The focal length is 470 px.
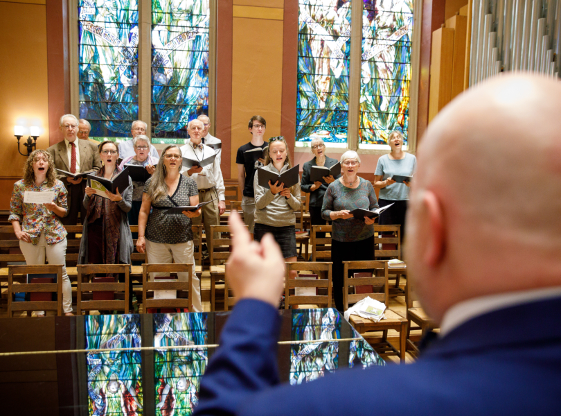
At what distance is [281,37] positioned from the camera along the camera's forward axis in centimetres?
852

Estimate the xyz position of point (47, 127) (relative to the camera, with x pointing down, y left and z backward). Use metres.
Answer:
(-1.34, 3.87, -7.85)

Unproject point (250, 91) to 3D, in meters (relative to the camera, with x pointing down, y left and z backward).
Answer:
(-2.08, 0.54, -8.46)

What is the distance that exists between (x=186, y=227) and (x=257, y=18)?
5.48 m

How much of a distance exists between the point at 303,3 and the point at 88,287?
7.21 metres

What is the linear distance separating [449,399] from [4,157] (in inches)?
345

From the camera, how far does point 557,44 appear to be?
5473mm

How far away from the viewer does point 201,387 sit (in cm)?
50

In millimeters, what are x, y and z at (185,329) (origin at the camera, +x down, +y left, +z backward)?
(729, 571, -2836)

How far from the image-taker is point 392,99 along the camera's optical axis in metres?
9.41

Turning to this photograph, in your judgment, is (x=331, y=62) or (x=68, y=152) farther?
(x=331, y=62)

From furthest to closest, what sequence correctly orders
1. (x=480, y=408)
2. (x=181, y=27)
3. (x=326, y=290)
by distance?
(x=181, y=27) → (x=326, y=290) → (x=480, y=408)

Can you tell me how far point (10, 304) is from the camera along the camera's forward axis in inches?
135

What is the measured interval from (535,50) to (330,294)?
4.42 meters

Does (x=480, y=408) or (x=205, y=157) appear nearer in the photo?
(x=480, y=408)

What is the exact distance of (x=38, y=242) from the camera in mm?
4254

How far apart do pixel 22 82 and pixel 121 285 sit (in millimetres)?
5749

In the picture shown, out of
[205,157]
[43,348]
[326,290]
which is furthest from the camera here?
[205,157]

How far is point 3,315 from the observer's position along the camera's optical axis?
4461 millimetres

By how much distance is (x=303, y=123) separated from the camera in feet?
30.3

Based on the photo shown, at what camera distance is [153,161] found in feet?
17.6

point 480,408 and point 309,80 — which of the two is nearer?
point 480,408

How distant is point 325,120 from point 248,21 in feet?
7.65
